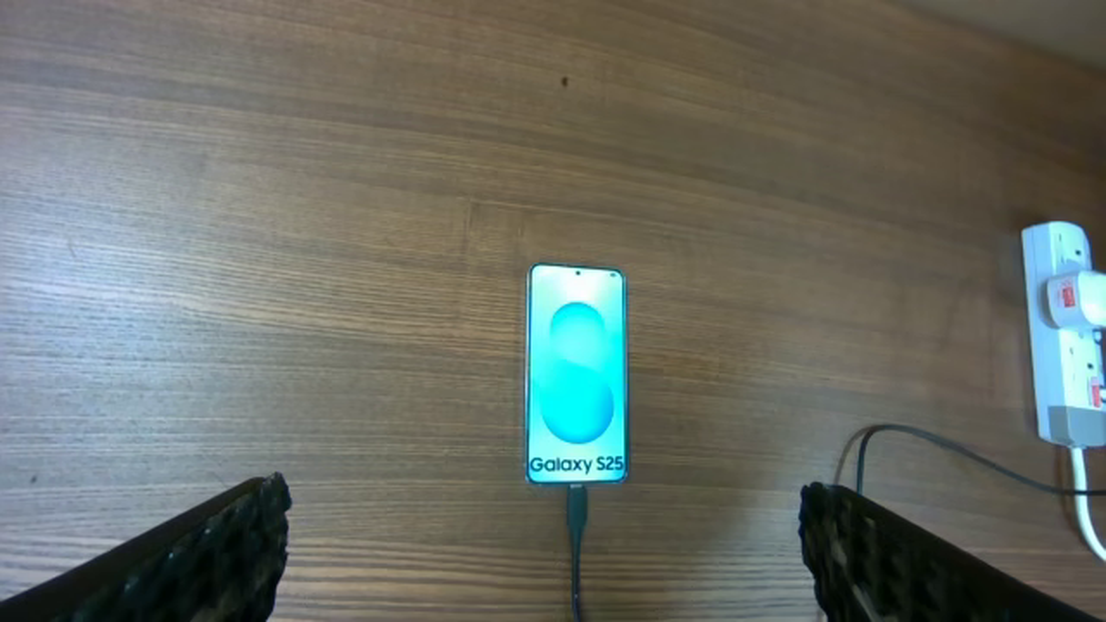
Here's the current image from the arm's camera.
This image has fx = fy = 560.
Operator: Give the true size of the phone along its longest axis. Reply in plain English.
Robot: Maybe 5.7 in.
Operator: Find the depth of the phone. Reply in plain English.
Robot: 14.8 in.
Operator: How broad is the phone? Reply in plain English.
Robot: Probably around 2.7 in.
